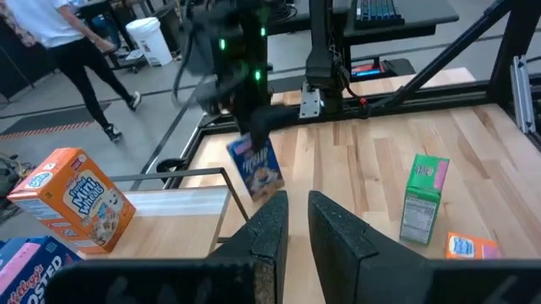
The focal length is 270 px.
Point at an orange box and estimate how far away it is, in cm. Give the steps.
Location: (68, 194)
Edge pixels: (36, 168), (123, 231)
Apparent span = √((123 - 36)² + (231 - 168)²) = 107 px
Real span ≈ 12.7 cm
Depth = focal length · real span / apparent span = 270 · 12.7 / 107 = 32.0 cm
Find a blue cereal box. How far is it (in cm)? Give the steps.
Location: (258, 167)
Edge pixels: (240, 173), (275, 156)
Apparent span = √((275 - 240)² + (173 - 156)²) = 39 px
Real span ≈ 6.9 cm
Depth = focal length · real span / apparent span = 270 · 6.9 / 39 = 47.8 cm
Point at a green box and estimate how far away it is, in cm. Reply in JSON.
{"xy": [428, 169], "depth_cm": 36.3}
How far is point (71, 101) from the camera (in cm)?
364.0
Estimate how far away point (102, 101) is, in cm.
343.1
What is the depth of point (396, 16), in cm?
89.2
